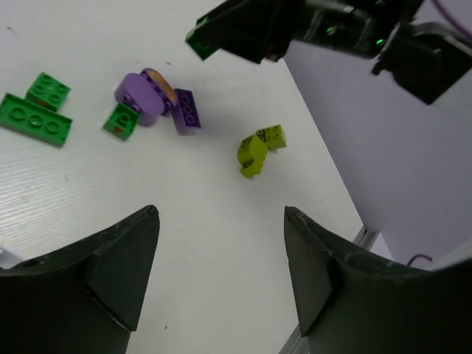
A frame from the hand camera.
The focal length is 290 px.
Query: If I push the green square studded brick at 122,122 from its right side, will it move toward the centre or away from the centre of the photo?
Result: away from the centre
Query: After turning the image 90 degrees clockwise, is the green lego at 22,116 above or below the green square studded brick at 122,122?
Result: above
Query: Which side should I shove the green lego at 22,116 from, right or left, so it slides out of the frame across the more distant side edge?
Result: left
